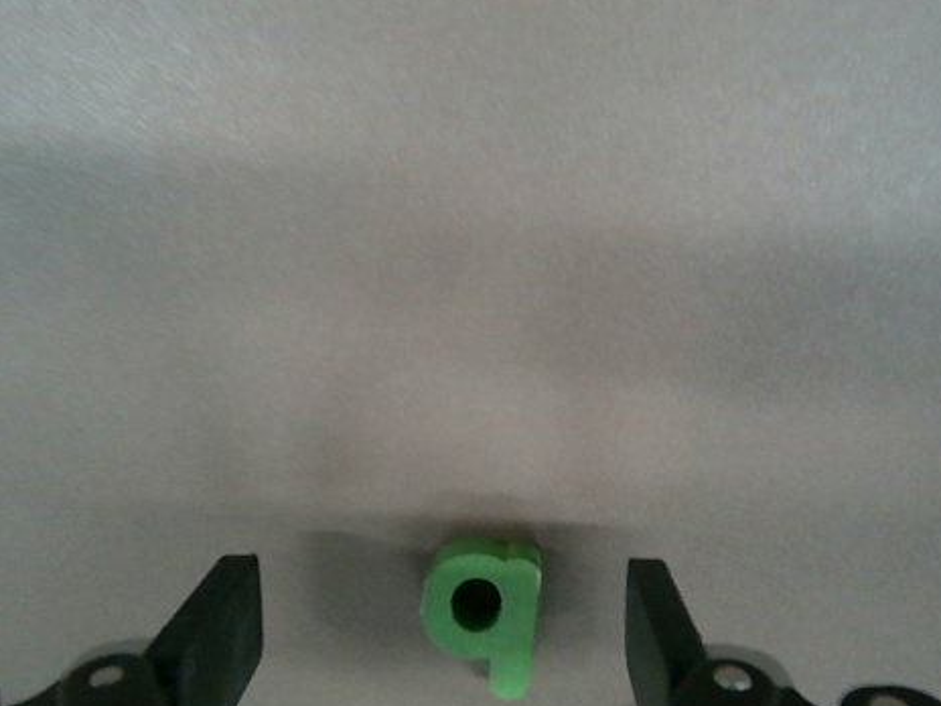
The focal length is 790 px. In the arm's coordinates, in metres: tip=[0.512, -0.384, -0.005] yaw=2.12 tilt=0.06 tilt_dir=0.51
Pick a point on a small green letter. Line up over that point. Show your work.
Small green letter: pixel (481, 583)
Where the gripper would land: (441, 616)
Gap right in the image ≈ 0.009 m
Gap up in the image ≈ 0.006 m
Image right, in the arm's axes = (cos(yaw), sin(yaw)) = (cos(2.12), sin(2.12)) = (-0.522, 0.853)
Image up, in the arm's axes = (-sin(yaw), cos(yaw)) = (-0.853, -0.522)
Move = gap right × image right + gap up × image up = 0.009 × (-0.522, 0.853) + 0.006 × (-0.853, -0.522) = (-0.010, 0.005) m
Target = tip + move = (0.512, -0.384) + (-0.010, 0.005) = (0.502, -0.379) m
Length of the move = √((-0.010)² + 0.005²) = 0.011 m
Lined up to begin with (within 0.02 m)? 0.011 < 0.02, so yes
